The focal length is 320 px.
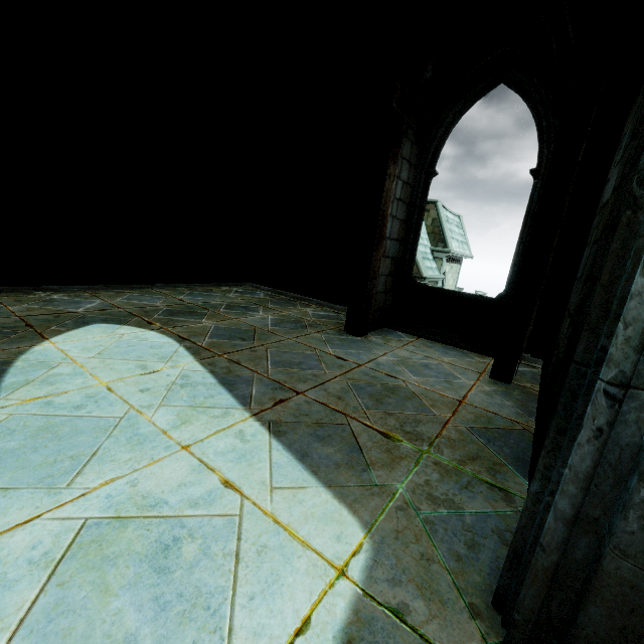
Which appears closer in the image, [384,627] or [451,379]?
[384,627]

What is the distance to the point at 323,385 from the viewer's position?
3.29 meters

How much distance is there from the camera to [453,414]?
3.07 metres

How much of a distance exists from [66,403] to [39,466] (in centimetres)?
73

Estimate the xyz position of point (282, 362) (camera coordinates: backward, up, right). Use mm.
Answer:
(-3748, -474, -463)

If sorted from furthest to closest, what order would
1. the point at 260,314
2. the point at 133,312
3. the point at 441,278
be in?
the point at 441,278 → the point at 260,314 → the point at 133,312

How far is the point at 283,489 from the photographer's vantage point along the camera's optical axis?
186 cm

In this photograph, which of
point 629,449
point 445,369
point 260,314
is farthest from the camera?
point 260,314

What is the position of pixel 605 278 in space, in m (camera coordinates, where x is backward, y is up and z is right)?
(-1.05, 0.14, 0.92)

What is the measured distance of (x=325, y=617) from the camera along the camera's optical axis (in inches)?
49.2

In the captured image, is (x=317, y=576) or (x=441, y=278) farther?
(x=441, y=278)

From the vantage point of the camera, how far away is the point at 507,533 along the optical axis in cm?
177

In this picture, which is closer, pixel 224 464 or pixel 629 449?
pixel 629 449

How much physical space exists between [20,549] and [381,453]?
1.95 meters

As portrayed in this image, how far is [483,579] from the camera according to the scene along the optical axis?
149 cm

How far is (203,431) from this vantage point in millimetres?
2285

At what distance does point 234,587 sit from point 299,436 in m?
1.11

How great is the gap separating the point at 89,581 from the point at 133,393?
1.58m

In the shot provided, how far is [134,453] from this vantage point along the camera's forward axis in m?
1.98

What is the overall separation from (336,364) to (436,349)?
2.10m

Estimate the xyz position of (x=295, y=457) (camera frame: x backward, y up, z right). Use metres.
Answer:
(-2.15, -0.90, -0.18)

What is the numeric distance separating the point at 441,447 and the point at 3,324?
15.9 feet

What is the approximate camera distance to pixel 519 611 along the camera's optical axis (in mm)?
1170
